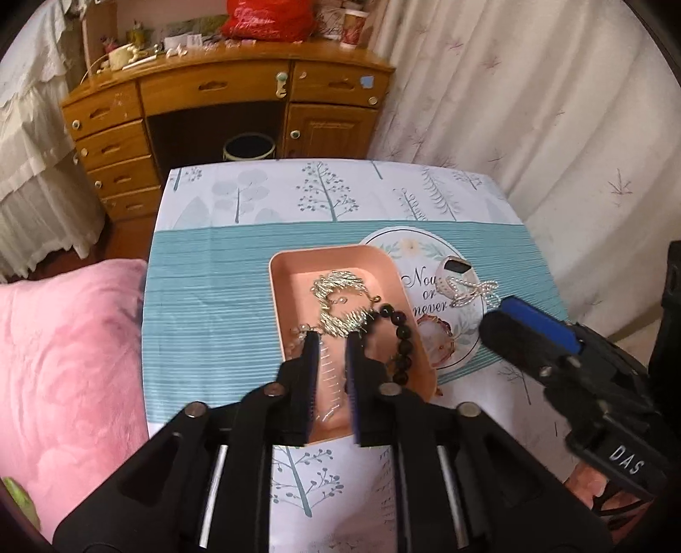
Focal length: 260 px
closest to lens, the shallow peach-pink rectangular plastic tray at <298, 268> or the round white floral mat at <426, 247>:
the shallow peach-pink rectangular plastic tray
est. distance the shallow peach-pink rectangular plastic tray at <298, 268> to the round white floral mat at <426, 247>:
0.188 m
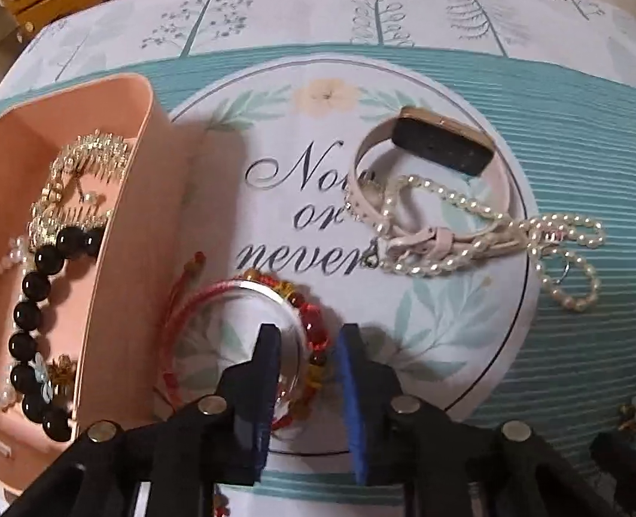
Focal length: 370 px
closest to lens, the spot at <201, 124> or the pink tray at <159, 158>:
the pink tray at <159, 158>
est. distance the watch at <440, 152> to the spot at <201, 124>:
0.123 m
